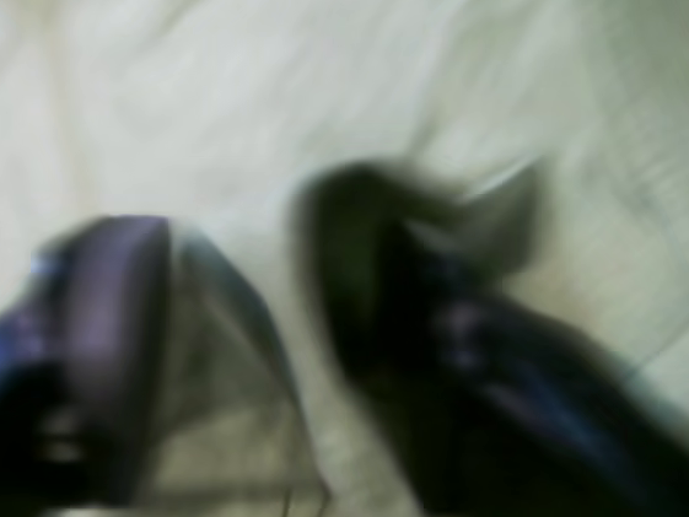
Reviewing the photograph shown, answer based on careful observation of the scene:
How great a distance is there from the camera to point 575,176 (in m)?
0.18

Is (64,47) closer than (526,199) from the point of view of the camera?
No

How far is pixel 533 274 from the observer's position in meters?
0.18

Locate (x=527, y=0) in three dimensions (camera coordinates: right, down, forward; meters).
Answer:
(0.049, -0.070, 0.200)

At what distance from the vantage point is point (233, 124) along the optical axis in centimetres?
24.1

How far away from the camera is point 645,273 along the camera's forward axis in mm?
167

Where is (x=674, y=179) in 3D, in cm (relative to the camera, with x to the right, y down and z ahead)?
(7.6, -1.8, 17.0)

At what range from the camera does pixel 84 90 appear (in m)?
0.29

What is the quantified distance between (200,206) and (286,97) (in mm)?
48

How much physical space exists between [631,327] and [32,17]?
0.973ft

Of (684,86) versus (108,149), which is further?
(108,149)

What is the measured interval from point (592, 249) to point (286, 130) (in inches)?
4.14

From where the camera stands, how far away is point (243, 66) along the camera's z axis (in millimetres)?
245

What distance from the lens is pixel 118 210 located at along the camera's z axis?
0.853ft

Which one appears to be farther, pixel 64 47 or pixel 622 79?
pixel 64 47

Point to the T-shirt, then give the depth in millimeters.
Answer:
(241, 39), 249 millimeters

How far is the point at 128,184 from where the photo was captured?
0.26 metres
